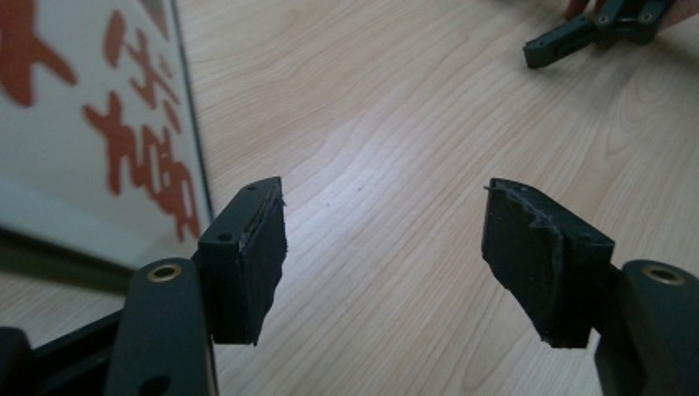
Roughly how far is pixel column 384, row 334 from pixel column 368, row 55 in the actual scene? About 18.0 centimeters.
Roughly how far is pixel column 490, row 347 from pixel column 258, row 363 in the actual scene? About 10.2 centimeters.
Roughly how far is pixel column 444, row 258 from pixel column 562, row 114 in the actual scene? About 15.1 centimeters.
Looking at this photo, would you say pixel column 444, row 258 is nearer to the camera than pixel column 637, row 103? Yes
